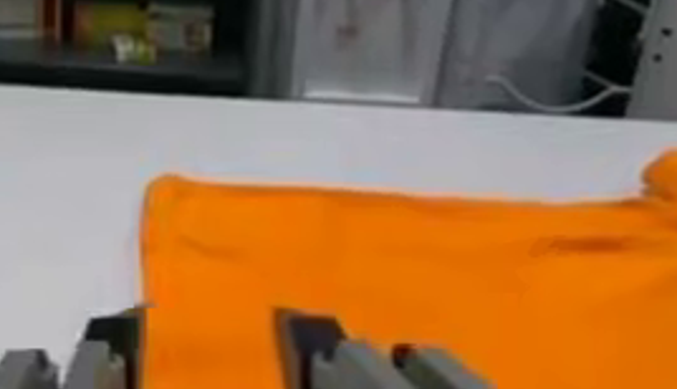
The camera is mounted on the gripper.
how far past point (481, 145) is point (36, 54), depth-wise
In meters, please. Reply in plain English.
Answer: The extra depth of point (36, 54) over point (481, 145) is 1.032 m.
Any idea how far point (455, 147) is from point (481, 145) (meters)? Reply in plain English.
Answer: Measured in 3D, the distance from point (455, 147) to point (481, 145) is 0.022 m.
Please compare point (51, 339) and point (516, 269) and say which is nearer to the camera. Reply in plain English.
Answer: Looking at point (51, 339) and point (516, 269), the camera sits closer to point (51, 339).
Compute the depth of point (455, 147) in camera coordinates. In meters, please. Reply in plain English.
Answer: In this image, the depth of point (455, 147) is roughly 0.615 m.
Is point (329, 117) nearer to the point the photo was taken from than point (448, 286)? Reply YES or NO.
Answer: NO
How long would a straight line from point (448, 286) to point (36, 54) be (meters)? Reply in plain English.
Answer: distance from point (448, 286) to point (36, 54) is roughly 1.436 m
